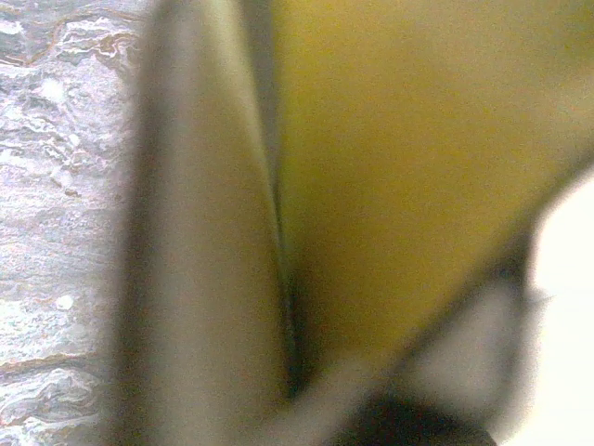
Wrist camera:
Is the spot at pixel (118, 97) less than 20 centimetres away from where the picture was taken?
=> No
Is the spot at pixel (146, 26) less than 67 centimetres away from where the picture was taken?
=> Yes
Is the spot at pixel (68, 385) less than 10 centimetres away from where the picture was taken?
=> No
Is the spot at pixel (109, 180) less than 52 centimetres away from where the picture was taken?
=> Yes
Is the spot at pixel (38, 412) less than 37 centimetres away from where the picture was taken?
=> Yes
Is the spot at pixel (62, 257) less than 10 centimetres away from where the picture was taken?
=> No
